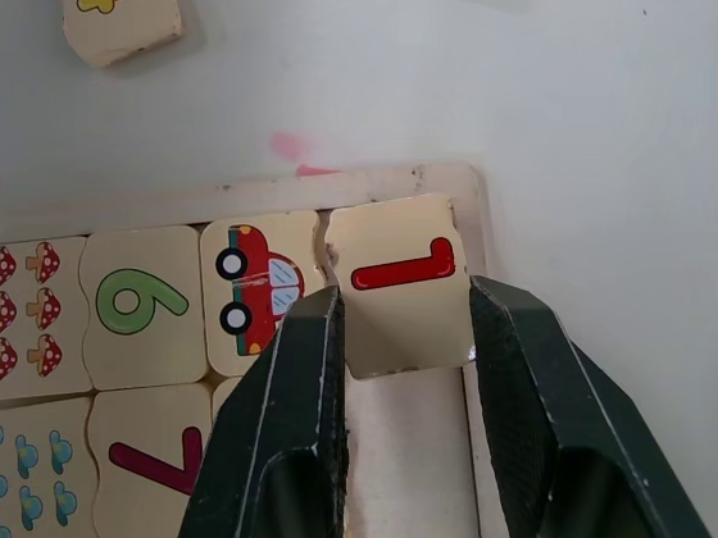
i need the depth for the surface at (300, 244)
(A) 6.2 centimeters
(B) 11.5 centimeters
(B)
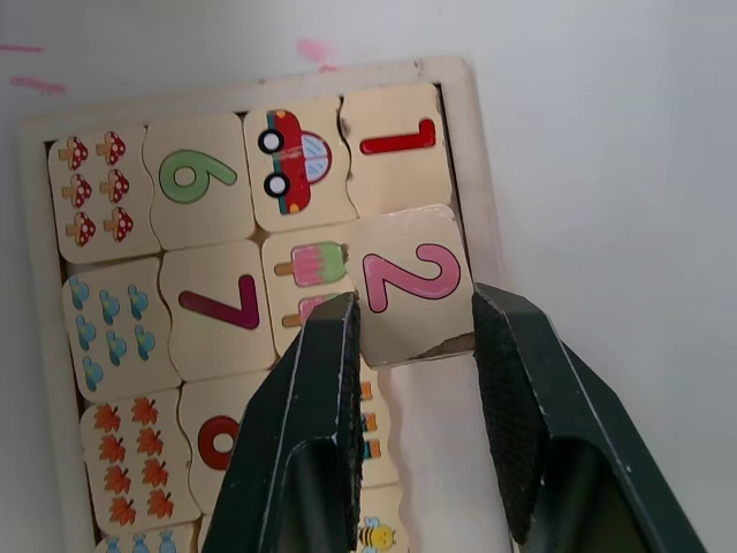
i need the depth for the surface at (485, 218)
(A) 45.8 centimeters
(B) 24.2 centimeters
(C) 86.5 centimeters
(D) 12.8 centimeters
(D)
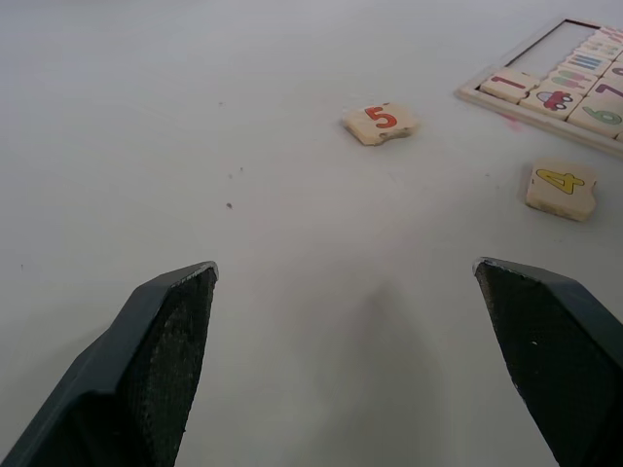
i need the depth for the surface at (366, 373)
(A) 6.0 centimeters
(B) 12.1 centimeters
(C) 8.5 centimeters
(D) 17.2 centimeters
(B)
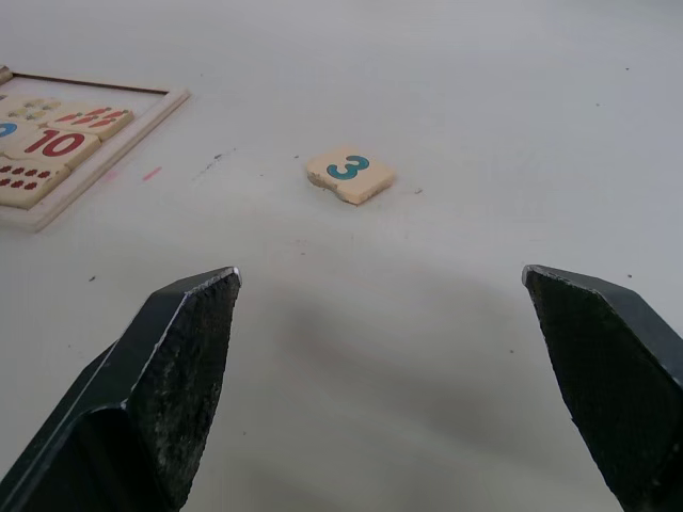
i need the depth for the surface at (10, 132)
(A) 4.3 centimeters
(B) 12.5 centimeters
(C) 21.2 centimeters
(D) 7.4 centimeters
(C)
